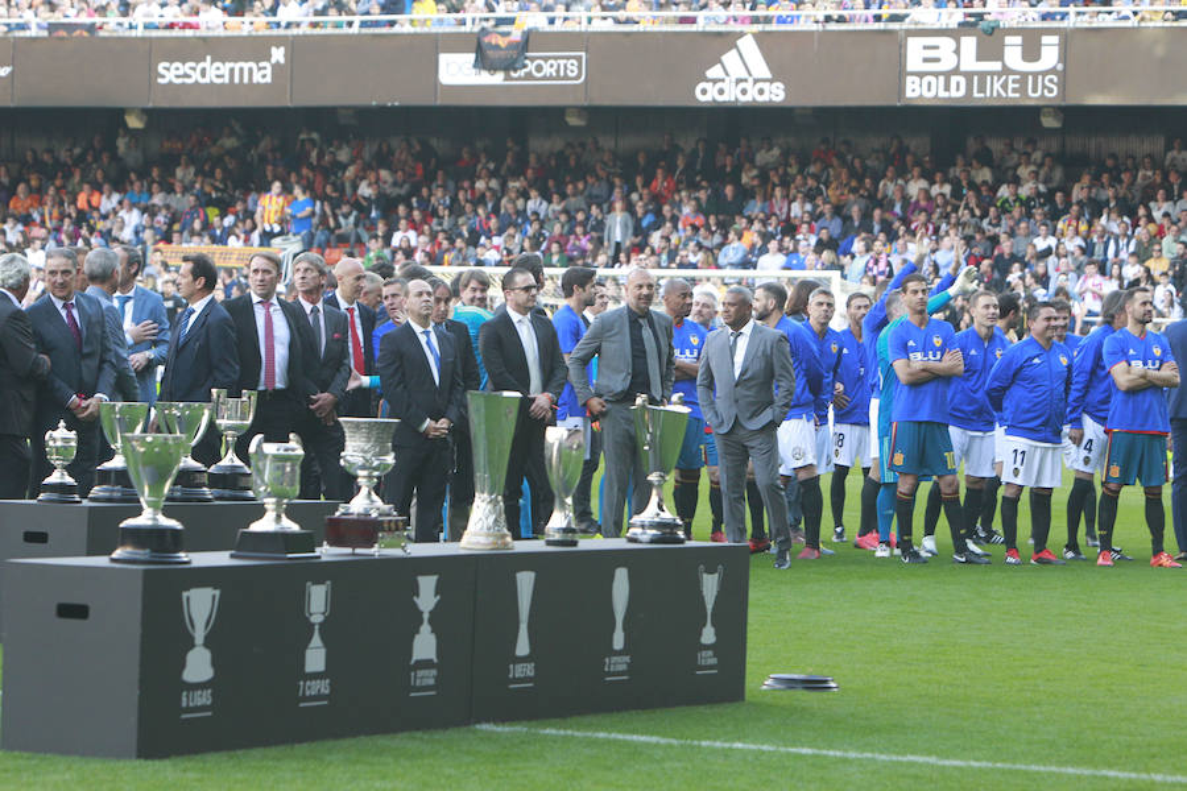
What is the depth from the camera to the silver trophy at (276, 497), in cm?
1064.4
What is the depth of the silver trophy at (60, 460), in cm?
1484.2
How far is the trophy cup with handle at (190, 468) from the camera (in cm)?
1281.7
